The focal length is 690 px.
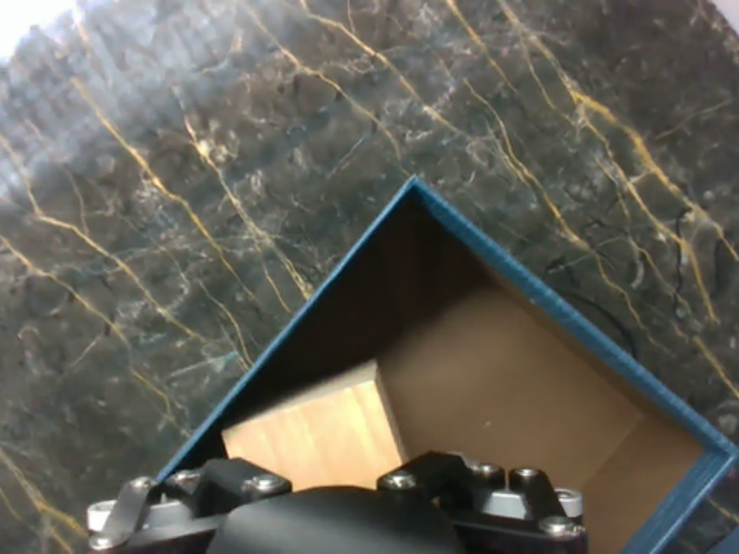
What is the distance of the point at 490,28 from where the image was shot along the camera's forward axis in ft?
1.00

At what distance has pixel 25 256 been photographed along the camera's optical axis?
297 millimetres

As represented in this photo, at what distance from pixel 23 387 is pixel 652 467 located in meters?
0.27

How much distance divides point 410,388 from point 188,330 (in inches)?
3.92

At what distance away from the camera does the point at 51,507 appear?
298 millimetres

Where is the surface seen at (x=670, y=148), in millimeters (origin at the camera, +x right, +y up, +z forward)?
(131, 56, 309)

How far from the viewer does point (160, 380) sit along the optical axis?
0.984 feet

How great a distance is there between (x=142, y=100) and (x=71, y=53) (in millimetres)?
37

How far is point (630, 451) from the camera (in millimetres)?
305

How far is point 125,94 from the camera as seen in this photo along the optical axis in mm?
299

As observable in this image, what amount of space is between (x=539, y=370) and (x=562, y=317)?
5.3cm

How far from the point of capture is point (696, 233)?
0.31 meters

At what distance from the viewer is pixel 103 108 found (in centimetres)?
29.9

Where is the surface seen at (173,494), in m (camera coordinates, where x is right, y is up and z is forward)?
(-0.041, -0.046, 0.146)

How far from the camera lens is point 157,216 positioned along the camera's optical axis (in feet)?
0.98

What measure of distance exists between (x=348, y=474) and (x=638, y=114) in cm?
19.8

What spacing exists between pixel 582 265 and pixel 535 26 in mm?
106

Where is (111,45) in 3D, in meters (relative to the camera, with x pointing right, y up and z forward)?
(-0.112, 0.101, 0.299)
